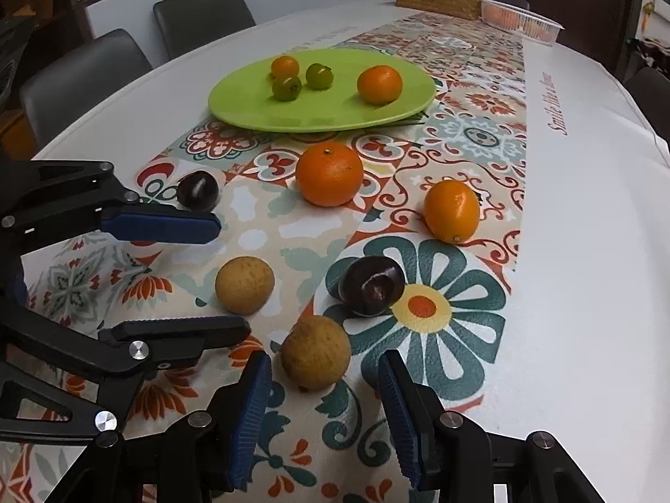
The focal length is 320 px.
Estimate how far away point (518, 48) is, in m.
0.48
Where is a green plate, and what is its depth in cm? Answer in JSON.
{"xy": [242, 100], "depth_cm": 27.4}
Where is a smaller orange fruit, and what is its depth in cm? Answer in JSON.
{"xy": [379, 83], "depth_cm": 23.8}
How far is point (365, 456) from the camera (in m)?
0.11
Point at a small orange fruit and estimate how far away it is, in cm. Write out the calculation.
Pixel: (330, 169)
Edge pixels: (297, 166), (362, 183)
Apparent size = sqrt((362 - 297)**2 + (183 - 166)**2) = 67 px
True size ~ 3.8 cm
Distance = focal length * true size / apparent size = 320 * 3.8 / 67 = 18.1 cm
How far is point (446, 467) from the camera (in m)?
0.06
